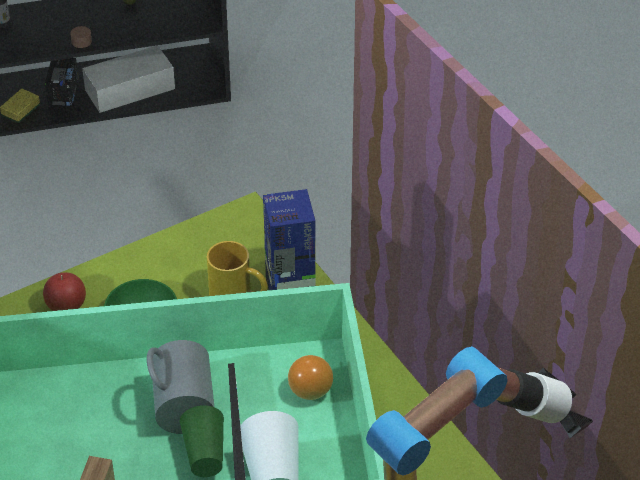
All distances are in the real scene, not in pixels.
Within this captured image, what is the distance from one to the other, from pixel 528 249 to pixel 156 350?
0.60 m

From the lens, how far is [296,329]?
2725mm

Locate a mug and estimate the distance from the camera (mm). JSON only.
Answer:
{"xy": [230, 269], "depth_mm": 2829}

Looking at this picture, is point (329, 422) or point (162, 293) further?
point (162, 293)

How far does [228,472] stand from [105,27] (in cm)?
213.3

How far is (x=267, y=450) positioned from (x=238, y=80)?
2.31 metres

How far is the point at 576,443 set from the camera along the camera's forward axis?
2.77 metres

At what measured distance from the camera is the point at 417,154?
9.423 ft

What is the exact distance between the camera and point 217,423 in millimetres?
2559

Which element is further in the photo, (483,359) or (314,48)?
(314,48)

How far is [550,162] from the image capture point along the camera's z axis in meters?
2.50

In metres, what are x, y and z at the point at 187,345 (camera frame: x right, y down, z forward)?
(-0.206, 0.164, 2.624)

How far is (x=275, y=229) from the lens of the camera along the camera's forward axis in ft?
8.77

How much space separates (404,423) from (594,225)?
0.51m

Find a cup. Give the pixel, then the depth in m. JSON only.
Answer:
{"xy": [203, 439], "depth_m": 2.529}

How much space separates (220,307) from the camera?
266.4 centimetres

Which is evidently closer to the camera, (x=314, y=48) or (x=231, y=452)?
(x=231, y=452)

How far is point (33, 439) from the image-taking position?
2.61m

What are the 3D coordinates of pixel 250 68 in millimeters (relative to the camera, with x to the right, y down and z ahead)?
(-194, -478, 4701)
